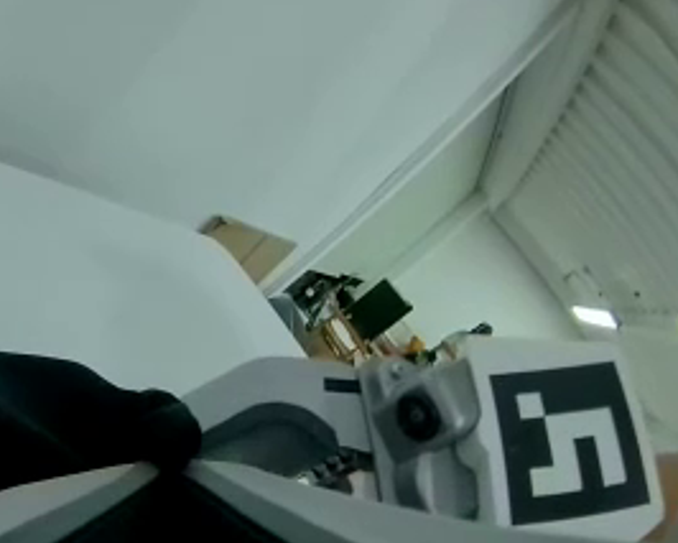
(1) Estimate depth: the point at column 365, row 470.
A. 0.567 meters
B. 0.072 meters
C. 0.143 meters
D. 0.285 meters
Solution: C.
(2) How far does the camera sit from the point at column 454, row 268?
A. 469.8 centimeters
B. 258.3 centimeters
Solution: A.
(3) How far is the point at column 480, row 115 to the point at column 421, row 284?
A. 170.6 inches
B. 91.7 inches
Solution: B.
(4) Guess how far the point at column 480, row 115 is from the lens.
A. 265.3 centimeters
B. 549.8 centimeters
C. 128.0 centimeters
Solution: A.
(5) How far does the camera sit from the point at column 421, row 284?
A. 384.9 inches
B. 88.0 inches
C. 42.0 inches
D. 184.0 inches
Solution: D.
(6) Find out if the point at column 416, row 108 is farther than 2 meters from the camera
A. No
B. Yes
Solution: A.
